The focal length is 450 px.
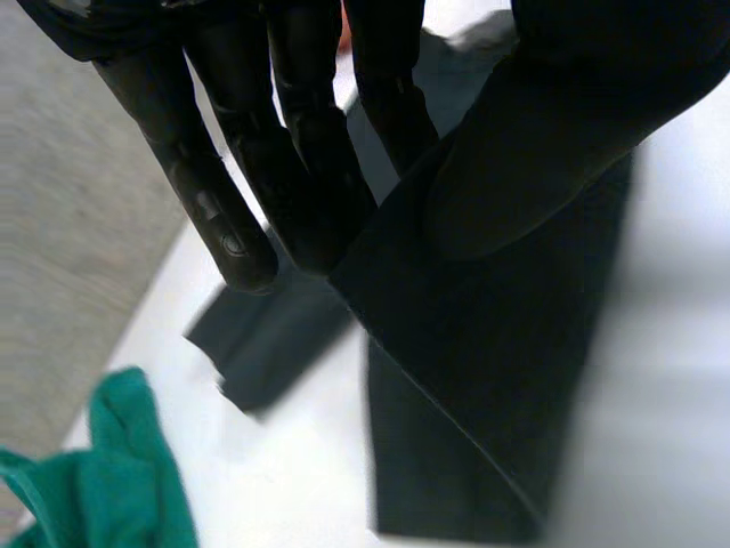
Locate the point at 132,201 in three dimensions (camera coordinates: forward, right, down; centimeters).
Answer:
(77.8, -40.8, -13.3)

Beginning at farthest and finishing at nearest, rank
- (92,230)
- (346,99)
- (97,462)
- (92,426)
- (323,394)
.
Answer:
(92,230) > (346,99) > (92,426) > (97,462) > (323,394)

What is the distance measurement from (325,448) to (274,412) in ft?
0.231

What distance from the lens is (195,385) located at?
1.521ft

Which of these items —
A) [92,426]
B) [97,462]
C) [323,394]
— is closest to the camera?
[323,394]

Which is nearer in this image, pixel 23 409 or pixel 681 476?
pixel 681 476

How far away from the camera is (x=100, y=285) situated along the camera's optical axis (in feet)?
2.418

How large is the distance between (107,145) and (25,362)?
369 millimetres

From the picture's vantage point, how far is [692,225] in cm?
24.3

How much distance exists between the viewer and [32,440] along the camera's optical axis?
2.170ft

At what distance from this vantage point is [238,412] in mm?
393

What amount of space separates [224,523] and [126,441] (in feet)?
0.603

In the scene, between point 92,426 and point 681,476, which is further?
point 92,426

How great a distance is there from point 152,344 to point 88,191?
1.046 ft

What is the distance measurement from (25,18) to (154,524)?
2.487 ft

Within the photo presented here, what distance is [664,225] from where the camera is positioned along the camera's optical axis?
0.250 meters

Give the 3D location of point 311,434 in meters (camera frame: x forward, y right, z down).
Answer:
(0.326, -0.039, 0.114)

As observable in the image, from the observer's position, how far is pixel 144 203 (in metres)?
0.792

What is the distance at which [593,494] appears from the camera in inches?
8.06

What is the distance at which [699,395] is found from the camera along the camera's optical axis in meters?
0.203

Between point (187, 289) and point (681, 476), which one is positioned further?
point (187, 289)

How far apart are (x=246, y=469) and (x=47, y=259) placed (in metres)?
0.549

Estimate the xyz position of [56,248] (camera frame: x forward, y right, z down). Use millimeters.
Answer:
(693, -484, -46)
